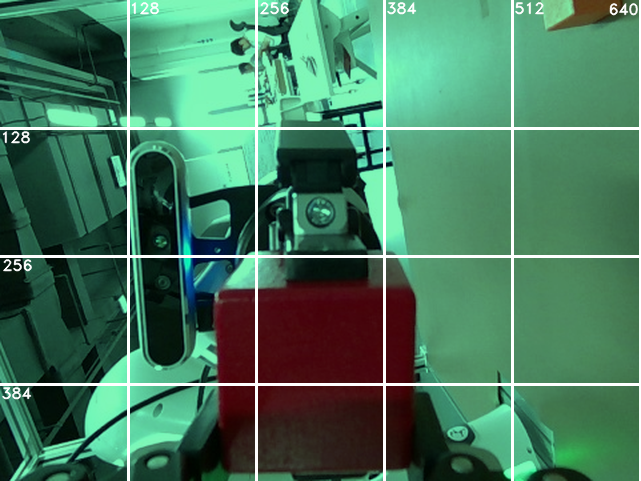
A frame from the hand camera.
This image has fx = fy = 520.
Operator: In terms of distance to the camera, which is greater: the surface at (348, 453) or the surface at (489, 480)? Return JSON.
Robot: {"value": "surface at (348, 453)"}
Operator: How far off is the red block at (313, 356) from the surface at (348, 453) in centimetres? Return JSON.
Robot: {"value_cm": 2.8}
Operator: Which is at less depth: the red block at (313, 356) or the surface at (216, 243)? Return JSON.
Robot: {"value": "red block at (313, 356)"}
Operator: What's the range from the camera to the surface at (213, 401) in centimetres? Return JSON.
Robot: {"value_cm": 14.6}
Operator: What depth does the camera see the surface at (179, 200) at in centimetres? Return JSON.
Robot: {"value_cm": 22.4}
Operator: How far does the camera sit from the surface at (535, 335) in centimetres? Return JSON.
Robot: {"value_cm": 76.4}
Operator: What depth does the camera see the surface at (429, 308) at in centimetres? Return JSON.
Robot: {"value_cm": 136.1}
